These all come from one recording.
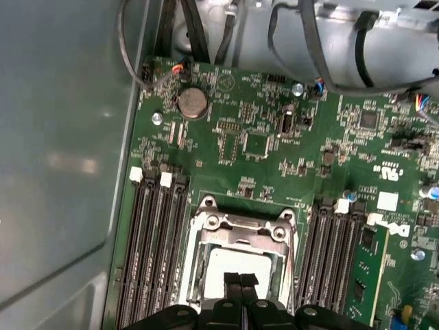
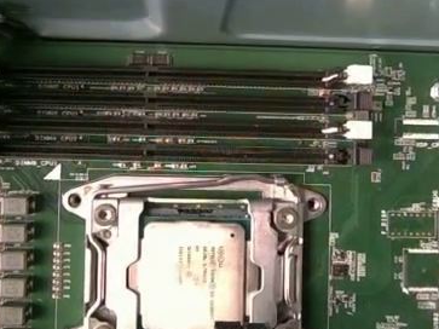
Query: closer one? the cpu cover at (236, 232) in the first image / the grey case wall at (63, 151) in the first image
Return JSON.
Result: {"estimate": "grey case wall"}
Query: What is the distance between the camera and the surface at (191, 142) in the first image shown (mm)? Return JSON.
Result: {"estimate_mm": 192}
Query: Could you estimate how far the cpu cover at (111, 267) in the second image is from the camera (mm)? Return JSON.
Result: {"estimate_mm": 182}
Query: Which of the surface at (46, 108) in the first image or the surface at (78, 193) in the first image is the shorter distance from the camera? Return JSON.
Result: {"estimate": "surface at (46, 108) in the first image"}
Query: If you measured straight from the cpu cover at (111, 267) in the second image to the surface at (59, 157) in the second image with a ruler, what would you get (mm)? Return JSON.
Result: {"estimate_mm": 47}
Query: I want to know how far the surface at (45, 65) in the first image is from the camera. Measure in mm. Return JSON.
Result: {"estimate_mm": 104}
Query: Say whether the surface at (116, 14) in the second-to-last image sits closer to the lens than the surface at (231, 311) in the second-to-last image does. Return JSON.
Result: {"estimate": false}
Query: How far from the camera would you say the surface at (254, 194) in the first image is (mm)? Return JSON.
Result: {"estimate_mm": 191}
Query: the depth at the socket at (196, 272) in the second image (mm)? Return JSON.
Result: {"estimate_mm": 182}
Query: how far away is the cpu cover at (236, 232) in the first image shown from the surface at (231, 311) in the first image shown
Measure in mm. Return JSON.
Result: {"estimate_mm": 86}
